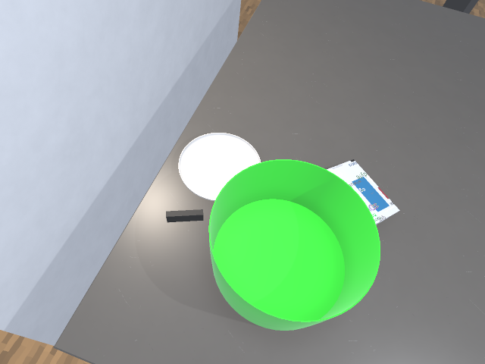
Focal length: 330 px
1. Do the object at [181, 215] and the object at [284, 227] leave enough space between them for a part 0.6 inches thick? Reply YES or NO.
YES.
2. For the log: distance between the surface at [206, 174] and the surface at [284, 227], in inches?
7.1 inches.
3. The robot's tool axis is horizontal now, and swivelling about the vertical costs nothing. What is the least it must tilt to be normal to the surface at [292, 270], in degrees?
90°.
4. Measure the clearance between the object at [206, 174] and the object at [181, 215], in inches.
1.0 inches.
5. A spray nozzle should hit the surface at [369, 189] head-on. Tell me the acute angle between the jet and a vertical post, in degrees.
11°.
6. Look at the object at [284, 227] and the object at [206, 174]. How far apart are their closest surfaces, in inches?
0.5 inches.
